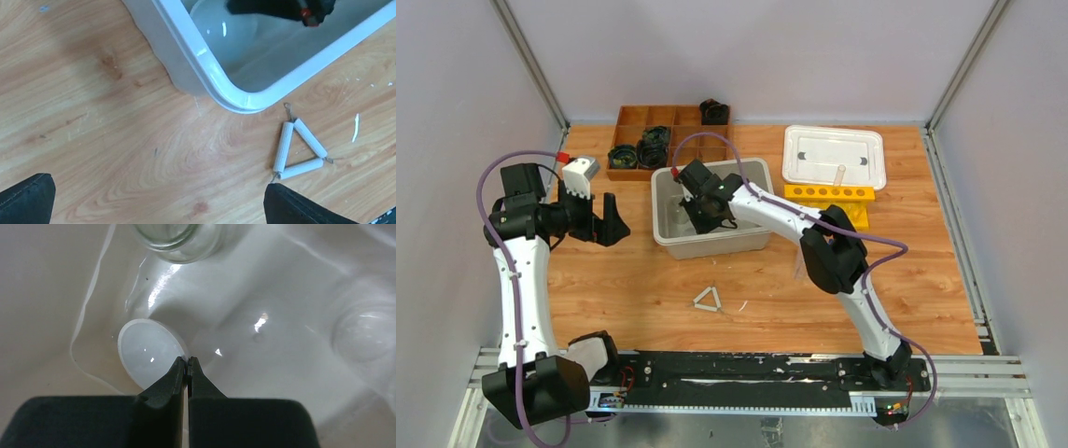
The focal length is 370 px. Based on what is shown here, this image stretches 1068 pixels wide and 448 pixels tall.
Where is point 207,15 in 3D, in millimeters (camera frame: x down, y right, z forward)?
(-89, 7, 353)

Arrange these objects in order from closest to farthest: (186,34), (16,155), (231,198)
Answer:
(186,34), (16,155), (231,198)

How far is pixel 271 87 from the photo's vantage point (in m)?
0.243

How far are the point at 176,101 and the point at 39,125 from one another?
13.5 cm

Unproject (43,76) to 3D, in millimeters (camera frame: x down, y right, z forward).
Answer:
(-33, -145, 332)

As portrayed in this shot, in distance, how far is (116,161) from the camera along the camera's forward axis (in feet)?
1.150

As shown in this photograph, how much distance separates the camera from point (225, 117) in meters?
0.392

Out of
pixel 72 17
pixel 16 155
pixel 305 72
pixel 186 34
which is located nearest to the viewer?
pixel 186 34

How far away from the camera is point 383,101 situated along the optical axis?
462 mm

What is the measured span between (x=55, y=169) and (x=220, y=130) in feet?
0.557

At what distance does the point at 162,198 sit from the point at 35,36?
0.198 metres

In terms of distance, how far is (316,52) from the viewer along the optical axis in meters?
0.259

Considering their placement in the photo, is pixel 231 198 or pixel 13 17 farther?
pixel 231 198

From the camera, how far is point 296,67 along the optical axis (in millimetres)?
251

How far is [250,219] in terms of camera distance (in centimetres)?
39.5

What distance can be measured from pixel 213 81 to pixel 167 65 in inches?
5.19

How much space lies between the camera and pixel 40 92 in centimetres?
33.0

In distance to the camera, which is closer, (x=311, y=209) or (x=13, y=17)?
(x=311, y=209)

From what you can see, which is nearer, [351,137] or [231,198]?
[231,198]

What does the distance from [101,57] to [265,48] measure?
0.515 ft

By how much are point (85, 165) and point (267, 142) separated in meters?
0.194

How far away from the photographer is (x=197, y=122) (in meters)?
0.381

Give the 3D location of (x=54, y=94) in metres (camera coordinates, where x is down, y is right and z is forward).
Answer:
(-0.017, -0.135, 0.334)
